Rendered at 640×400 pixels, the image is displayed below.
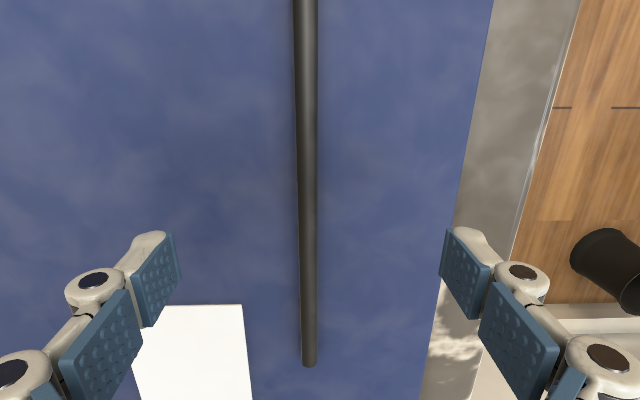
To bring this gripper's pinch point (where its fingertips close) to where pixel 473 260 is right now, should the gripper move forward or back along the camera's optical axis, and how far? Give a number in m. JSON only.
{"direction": "back", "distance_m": 0.023}

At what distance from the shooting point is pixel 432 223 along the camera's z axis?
0.250 meters

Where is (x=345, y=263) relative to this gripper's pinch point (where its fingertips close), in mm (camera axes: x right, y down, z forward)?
(23, 27, 123)

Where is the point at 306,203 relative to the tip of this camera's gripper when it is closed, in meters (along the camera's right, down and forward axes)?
(-0.005, -0.019, 0.086)

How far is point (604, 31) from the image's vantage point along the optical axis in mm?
1003

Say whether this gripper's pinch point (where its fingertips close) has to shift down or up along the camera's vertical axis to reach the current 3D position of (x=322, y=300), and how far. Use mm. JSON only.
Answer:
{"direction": "down", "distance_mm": 60}

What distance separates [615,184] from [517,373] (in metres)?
1.499

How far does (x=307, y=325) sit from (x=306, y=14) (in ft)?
0.703

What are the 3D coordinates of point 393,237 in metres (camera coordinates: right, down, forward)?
(0.054, 0.028, 0.253)

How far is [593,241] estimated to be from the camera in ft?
4.155

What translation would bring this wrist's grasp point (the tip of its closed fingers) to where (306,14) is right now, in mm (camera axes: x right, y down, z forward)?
(-4, -118, 41)

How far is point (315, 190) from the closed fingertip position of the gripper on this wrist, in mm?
90

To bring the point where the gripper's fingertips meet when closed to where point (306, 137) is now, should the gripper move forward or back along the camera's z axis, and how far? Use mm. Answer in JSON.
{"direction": "forward", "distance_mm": 68}

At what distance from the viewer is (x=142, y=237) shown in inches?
4.91

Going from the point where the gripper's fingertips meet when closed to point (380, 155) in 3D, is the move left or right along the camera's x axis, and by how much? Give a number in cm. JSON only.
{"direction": "right", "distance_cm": 4.3}

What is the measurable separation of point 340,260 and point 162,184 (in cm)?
13.7

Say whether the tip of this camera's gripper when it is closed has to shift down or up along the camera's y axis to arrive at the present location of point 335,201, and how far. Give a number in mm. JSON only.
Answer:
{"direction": "up", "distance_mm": 20}

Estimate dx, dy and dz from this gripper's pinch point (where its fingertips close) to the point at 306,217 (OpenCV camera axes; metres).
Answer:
(-0.006, -0.009, 0.090)

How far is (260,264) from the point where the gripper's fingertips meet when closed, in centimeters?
13.0

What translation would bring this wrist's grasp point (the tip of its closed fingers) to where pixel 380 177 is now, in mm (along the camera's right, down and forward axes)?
(45, -36, 95)
